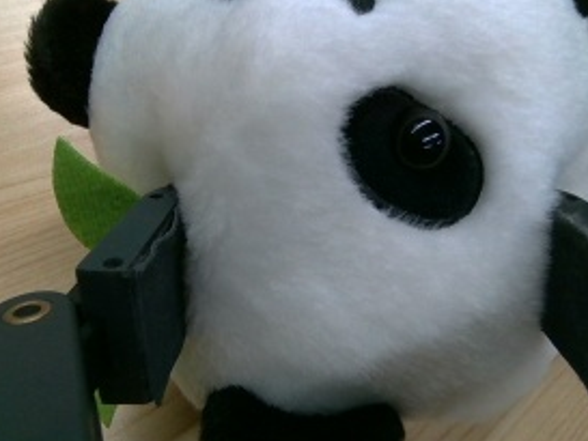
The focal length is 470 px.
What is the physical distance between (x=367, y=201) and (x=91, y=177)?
0.197ft

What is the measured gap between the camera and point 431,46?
7.7 centimetres

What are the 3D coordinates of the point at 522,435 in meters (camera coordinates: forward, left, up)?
(0.147, -0.073, -0.068)

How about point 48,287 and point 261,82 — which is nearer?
point 261,82

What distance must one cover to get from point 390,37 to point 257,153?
0.030 metres

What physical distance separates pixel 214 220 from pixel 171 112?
22 mm

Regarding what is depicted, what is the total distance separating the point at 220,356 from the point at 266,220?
2.5 cm

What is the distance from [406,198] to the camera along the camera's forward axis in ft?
0.262

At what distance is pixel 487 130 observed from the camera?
7.9 cm

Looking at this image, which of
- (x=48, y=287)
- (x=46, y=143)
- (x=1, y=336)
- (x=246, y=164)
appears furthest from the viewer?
(x=46, y=143)

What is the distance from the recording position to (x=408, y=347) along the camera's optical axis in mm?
80

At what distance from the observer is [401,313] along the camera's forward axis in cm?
7.9

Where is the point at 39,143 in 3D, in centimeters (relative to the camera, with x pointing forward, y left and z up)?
(17.9, 9.6, 3.0)

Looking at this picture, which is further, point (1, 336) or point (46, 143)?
point (46, 143)

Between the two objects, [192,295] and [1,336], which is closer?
[1,336]

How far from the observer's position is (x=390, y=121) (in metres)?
0.078

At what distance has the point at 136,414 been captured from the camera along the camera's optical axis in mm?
132

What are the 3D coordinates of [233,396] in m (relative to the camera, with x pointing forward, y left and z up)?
(0.080, 0.010, -0.030)

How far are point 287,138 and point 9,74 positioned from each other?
17.4 centimetres

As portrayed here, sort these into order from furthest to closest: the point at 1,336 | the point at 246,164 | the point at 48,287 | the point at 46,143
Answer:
the point at 46,143 > the point at 48,287 > the point at 246,164 > the point at 1,336

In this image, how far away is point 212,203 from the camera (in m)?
0.078

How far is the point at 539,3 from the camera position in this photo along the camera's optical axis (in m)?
0.083

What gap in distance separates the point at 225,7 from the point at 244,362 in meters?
0.064
